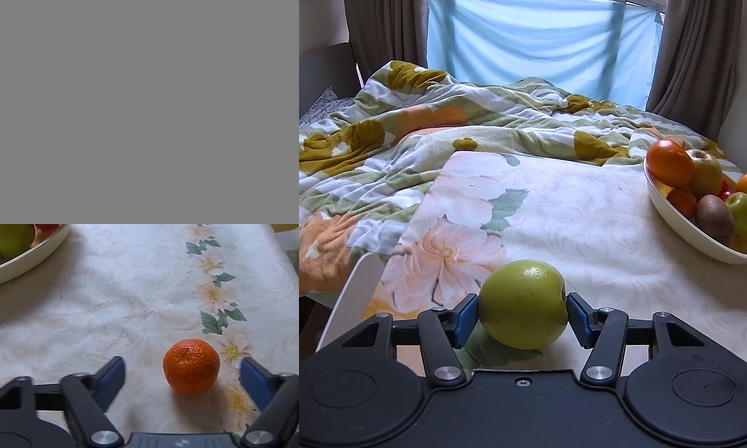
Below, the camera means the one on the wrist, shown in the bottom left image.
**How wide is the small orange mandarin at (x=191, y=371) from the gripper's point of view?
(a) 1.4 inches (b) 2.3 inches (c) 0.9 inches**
(a) 1.4 inches

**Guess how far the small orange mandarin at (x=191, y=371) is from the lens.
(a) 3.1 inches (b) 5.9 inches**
(b) 5.9 inches

